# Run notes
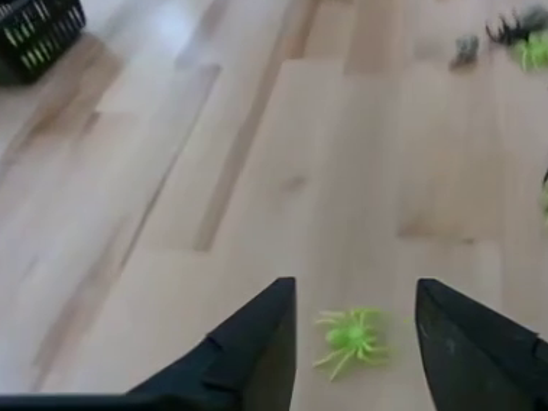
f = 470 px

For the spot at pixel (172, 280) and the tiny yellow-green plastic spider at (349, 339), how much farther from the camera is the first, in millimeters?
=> 44mm
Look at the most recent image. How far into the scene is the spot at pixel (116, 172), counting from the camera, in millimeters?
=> 287mm
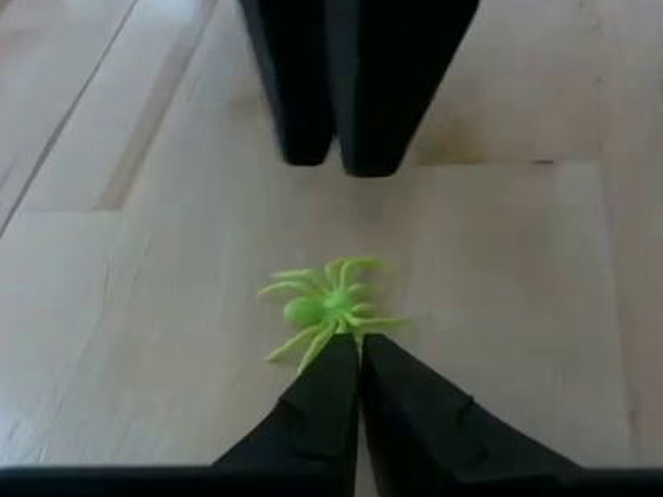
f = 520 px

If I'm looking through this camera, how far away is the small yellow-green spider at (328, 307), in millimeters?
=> 119mm
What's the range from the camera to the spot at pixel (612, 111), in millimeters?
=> 132mm
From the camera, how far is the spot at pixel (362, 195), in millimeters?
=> 136mm
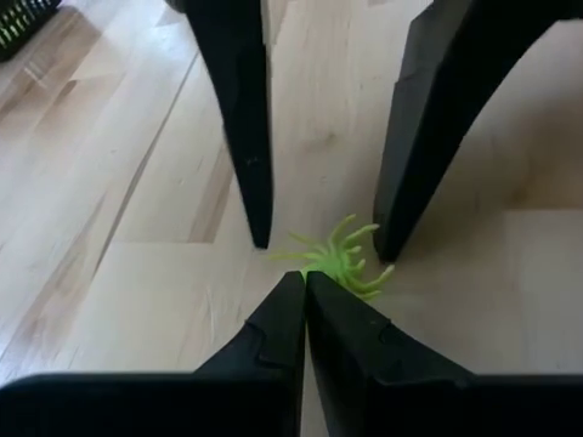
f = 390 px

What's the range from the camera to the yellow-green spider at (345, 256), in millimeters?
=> 118mm
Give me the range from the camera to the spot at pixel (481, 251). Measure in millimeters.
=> 109mm
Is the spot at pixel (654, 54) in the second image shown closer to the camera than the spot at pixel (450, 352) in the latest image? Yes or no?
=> no
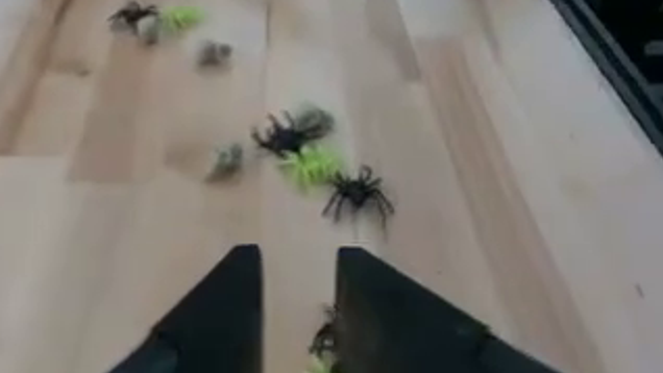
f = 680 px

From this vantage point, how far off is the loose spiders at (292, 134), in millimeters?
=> 325mm
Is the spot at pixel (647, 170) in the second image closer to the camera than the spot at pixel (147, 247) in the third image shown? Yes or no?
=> yes
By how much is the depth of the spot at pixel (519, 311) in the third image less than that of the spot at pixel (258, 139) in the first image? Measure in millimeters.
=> 173mm
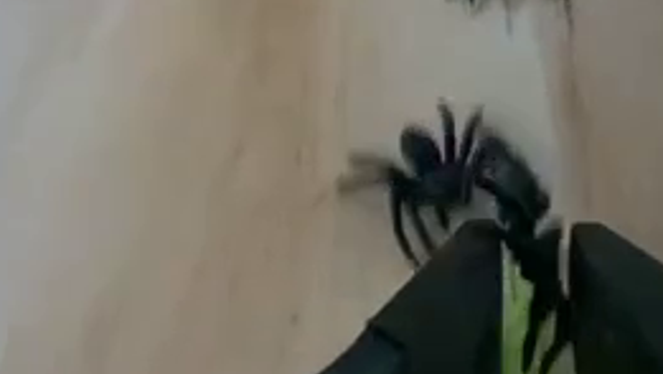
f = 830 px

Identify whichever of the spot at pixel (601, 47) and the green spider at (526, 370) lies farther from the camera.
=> the spot at pixel (601, 47)
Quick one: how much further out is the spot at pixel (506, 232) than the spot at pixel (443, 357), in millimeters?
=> 50mm
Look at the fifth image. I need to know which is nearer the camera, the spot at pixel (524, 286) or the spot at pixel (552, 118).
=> the spot at pixel (524, 286)
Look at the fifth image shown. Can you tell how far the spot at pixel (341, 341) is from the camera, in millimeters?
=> 123mm
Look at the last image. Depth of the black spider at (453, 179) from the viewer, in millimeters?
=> 133mm
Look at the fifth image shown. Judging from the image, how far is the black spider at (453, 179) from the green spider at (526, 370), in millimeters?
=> 36mm
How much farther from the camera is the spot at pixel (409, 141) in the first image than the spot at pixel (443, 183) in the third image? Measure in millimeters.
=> 115mm
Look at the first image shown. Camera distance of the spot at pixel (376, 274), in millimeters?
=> 194mm
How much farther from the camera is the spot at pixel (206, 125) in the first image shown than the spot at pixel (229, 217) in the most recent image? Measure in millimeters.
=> 150mm
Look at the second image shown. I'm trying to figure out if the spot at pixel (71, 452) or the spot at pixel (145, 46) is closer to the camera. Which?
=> the spot at pixel (71, 452)
